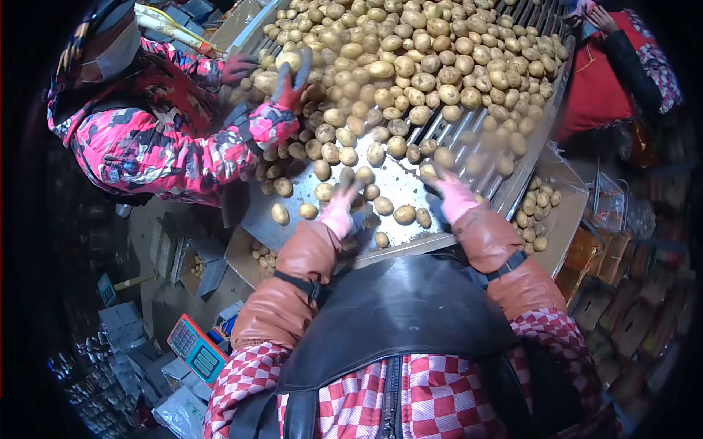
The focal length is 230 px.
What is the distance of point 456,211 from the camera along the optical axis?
0.399 metres

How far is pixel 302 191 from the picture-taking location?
0.613 m

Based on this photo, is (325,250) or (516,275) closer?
(516,275)

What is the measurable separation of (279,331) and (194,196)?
0.520 metres

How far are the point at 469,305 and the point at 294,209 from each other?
0.531m

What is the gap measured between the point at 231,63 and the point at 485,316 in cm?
93.0

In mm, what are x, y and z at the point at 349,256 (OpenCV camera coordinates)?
(-47, 101, 606)

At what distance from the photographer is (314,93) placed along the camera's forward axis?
0.536m

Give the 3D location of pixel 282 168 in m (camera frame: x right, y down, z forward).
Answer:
(-0.245, -0.150, 0.615)

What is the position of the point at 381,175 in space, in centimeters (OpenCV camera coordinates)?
(3.8, -11.4, 57.4)

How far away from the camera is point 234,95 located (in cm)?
56.4

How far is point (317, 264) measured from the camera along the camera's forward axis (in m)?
0.393

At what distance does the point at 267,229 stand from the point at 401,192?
41.3 cm

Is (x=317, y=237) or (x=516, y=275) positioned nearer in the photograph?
(x=516, y=275)

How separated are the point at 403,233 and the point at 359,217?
15.8cm

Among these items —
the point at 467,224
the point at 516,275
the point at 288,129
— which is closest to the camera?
the point at 516,275

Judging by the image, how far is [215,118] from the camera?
52.1 centimetres

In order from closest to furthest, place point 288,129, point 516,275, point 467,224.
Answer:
point 516,275 < point 467,224 < point 288,129

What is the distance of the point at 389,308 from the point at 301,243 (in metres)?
0.234

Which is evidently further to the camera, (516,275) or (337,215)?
(337,215)

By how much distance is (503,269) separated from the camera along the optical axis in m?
0.332

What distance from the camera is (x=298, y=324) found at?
32.6 cm

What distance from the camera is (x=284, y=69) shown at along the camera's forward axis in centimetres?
34.4
